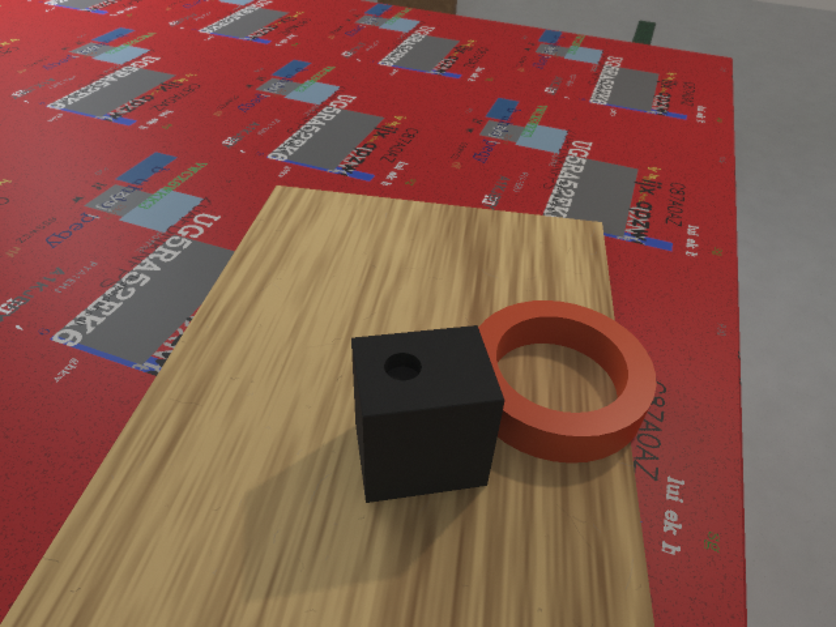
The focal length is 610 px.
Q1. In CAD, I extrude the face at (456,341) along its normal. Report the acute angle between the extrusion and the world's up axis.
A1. 0°

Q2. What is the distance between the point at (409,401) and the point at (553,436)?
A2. 93 mm

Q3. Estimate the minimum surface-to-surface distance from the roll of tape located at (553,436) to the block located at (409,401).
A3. 5 mm

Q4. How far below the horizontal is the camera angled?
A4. 42°

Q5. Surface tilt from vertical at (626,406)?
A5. 90°

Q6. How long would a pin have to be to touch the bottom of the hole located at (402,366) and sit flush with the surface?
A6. 10 mm

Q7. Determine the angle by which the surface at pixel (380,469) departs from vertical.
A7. 0°

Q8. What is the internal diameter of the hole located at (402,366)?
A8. 18 mm

